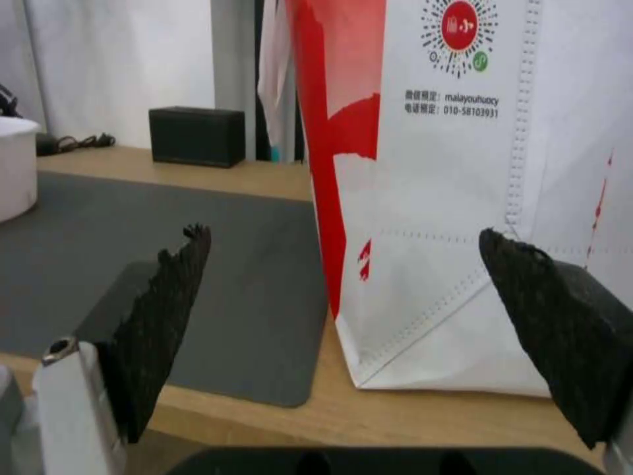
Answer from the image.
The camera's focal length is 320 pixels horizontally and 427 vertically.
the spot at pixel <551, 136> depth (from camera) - 7.8 inches
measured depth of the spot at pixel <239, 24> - 37.0 inches
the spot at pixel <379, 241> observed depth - 8.8 inches
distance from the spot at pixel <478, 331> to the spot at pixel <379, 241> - 3.5 inches
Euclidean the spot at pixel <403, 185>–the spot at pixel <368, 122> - 1.5 inches
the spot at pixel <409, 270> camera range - 8.8 inches
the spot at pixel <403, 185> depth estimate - 8.4 inches
